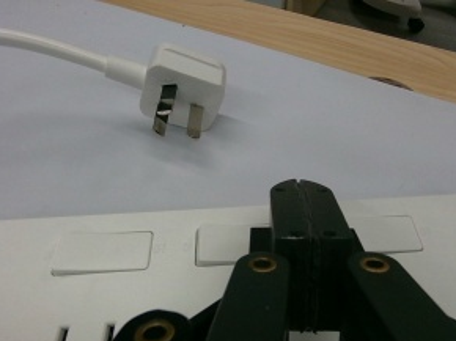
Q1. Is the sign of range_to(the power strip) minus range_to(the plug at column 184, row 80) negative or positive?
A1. negative

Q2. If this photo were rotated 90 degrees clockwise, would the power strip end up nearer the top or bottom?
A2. top

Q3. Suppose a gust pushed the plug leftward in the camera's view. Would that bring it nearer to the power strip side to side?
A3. yes

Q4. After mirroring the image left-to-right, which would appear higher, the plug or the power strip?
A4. the plug

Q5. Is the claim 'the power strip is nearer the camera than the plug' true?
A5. yes

